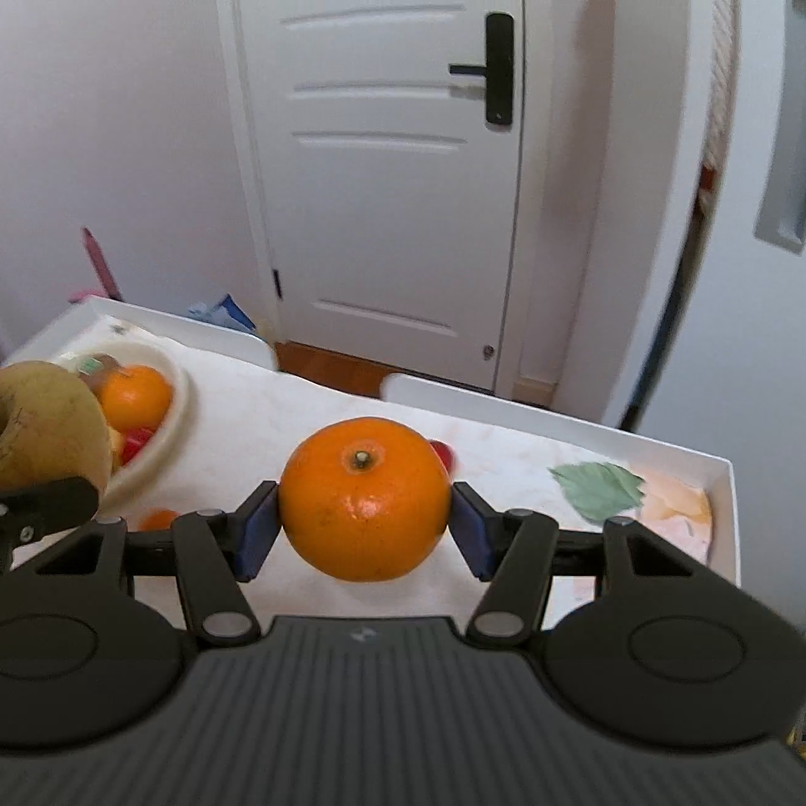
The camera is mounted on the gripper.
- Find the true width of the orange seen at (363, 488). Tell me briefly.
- Approximately 4.9 cm.
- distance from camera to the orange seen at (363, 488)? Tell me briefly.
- Depth: 12.1 cm.
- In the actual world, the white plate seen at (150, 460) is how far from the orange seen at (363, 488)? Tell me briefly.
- Roughly 23.8 cm in a straight line.
